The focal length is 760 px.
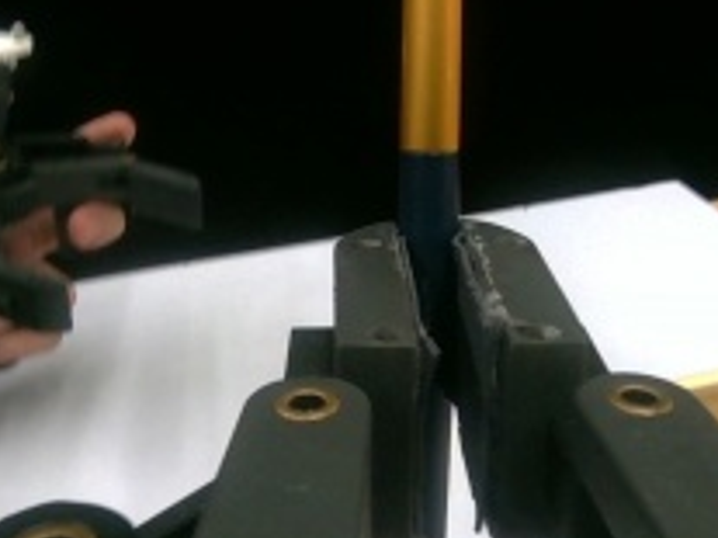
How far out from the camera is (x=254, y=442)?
2.61 inches

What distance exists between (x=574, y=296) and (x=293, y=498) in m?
0.427

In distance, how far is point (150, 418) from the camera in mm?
403

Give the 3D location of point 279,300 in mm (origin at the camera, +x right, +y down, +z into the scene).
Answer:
(-52, 21, 492)

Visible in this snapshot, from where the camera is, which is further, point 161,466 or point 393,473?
point 161,466

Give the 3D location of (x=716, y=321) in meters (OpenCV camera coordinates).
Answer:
(0.206, 0.030, 0.429)

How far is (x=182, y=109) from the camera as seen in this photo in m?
0.913

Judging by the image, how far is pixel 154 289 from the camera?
519 millimetres

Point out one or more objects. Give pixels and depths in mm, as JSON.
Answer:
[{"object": "pen", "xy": [431, 53], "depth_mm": 100}]

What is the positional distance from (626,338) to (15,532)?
1.329 ft

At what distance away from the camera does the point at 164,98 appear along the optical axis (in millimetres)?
903

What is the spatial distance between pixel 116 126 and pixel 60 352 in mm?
156

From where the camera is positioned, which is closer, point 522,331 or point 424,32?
point 522,331

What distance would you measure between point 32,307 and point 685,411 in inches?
10.28

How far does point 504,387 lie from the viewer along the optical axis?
7.7 centimetres

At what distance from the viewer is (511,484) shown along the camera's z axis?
0.079m

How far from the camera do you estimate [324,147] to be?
0.971 meters

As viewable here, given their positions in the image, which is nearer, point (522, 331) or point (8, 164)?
point (522, 331)
